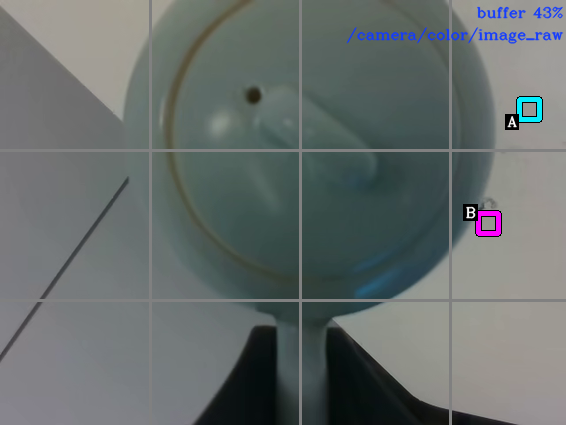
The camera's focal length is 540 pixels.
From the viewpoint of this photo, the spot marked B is twenty-eight centimetres away.
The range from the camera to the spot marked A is twenty-two centimetres.
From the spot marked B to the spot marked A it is eight centimetres.
